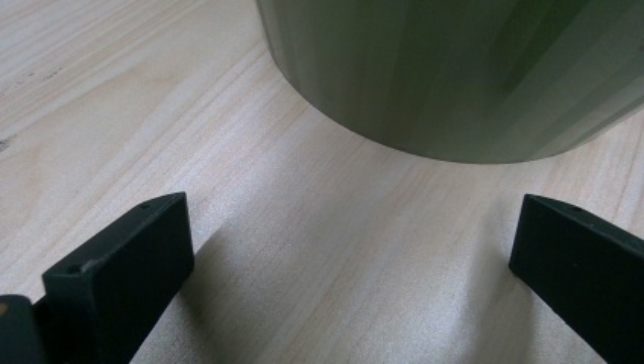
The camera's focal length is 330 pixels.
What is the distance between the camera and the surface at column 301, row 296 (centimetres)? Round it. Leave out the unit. 9
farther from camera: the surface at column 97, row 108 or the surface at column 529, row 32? surface at column 97, row 108
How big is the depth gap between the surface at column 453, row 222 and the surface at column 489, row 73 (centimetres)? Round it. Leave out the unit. 3
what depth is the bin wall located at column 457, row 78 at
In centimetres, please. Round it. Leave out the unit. 8
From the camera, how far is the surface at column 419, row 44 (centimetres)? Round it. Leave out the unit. 8
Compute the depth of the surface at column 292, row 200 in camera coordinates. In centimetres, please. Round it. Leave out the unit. 11
